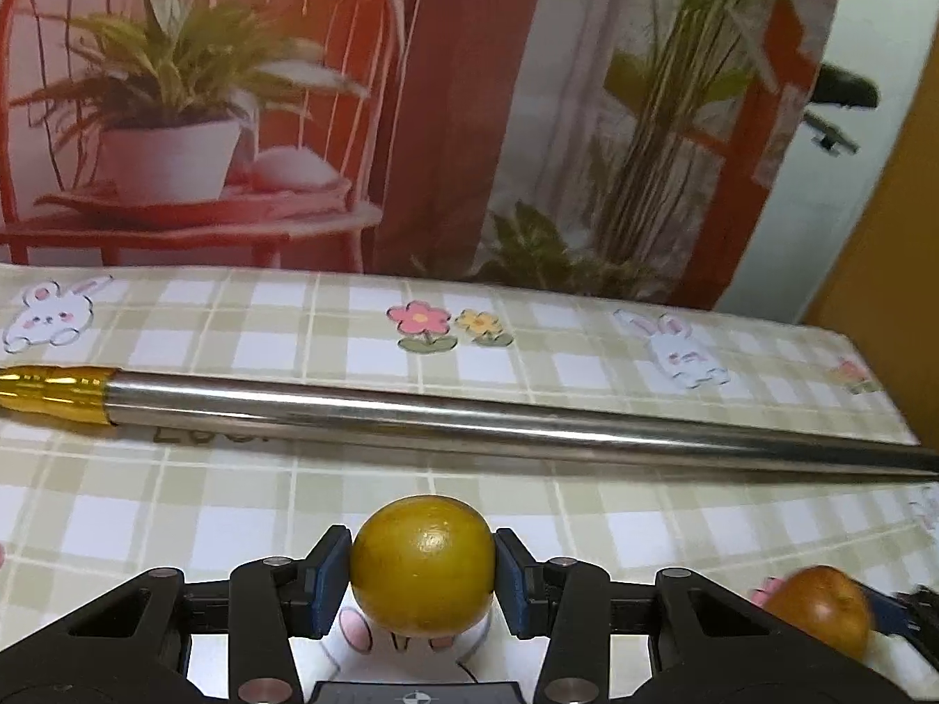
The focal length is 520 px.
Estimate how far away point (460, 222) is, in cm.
53.7
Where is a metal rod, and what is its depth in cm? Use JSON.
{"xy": [498, 424], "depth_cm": 24.2}
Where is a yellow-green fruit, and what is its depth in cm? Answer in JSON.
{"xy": [424, 564], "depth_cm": 12.6}
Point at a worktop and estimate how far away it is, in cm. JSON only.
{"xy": [148, 501], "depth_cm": 20.8}
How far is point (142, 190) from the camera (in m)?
0.429
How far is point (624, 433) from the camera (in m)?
0.251
